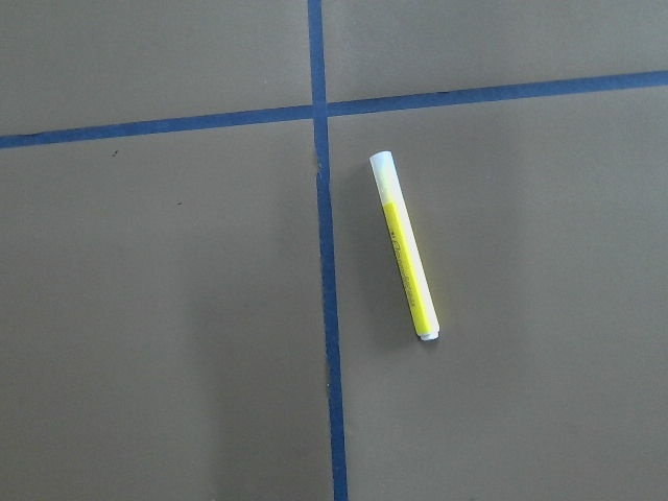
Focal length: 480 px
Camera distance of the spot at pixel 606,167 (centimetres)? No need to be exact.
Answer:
about 33 cm
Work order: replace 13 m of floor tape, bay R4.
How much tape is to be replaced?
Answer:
The work order says to replace 13 m of floor tape.
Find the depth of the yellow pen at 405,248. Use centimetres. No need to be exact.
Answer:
about 33 cm
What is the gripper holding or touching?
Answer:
Nothing that can be seen
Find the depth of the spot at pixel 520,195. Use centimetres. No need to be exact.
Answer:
about 34 cm
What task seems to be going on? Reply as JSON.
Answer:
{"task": "unclear", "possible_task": "picking up the yellow and white pen"}
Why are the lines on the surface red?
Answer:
The lines on the surface are blue, not red.
